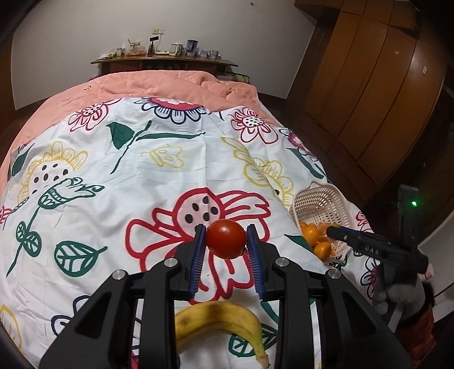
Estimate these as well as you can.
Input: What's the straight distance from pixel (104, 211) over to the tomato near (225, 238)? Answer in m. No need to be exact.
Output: Roughly 0.17 metres
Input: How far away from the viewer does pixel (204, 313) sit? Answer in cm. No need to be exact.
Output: Roughly 13 centimetres
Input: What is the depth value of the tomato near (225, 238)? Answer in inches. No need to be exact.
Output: Roughly 4 inches
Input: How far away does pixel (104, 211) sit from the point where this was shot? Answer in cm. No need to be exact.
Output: Roughly 18 centimetres
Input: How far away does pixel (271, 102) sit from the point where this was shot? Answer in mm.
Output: Roughly 3193 millimetres
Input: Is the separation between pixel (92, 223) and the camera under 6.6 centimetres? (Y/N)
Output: N
